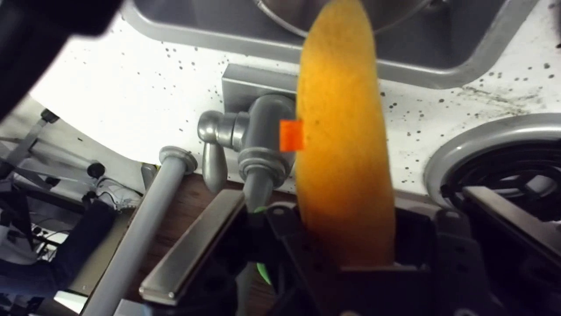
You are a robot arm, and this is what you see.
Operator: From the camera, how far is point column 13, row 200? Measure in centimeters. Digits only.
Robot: 169.4
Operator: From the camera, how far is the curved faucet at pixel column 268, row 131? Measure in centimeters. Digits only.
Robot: 23.3
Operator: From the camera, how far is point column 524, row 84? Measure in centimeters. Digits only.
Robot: 20.5
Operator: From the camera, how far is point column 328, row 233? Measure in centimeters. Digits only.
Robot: 11.9
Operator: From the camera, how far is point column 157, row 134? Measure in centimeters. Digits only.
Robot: 34.9
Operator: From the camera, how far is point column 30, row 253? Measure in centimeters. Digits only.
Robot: 155.9
